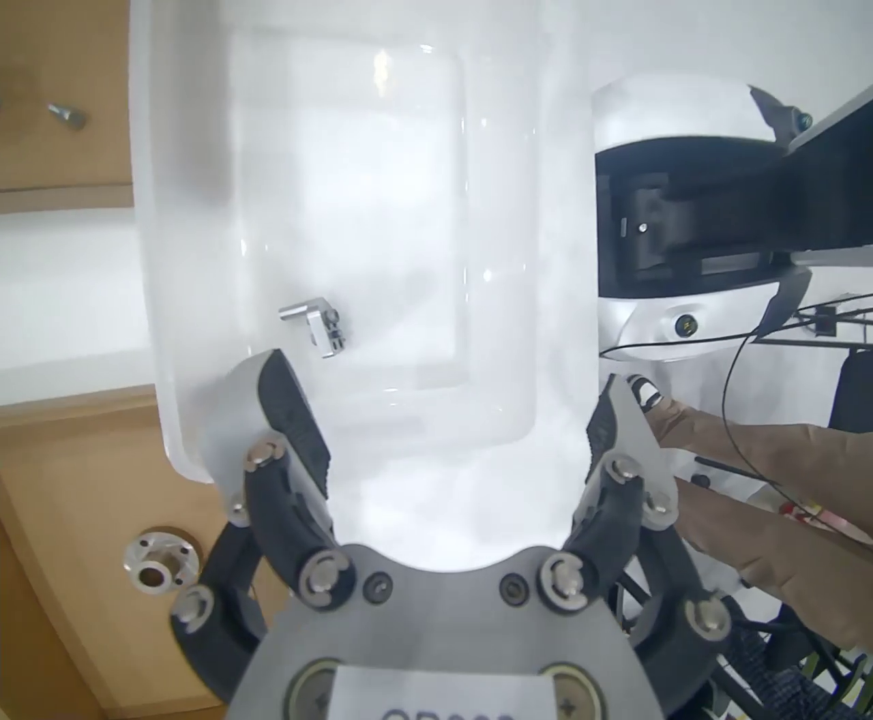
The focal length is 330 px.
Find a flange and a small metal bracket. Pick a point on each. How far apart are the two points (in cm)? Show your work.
Flange: at (154, 563), depth ≈ 23.7 cm
Small metal bracket: at (318, 326), depth ≈ 23.2 cm
Offset across the image ≈ 22.7 cm
Depth offset = 23.7 − 23.2 = 0.5 cm
Distance = √(offset across the image² + depth offset²) = √(22.7² + 0.5²) = 22.7 cm
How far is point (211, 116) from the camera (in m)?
0.206
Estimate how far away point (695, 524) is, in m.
0.767
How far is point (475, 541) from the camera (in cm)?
32.1
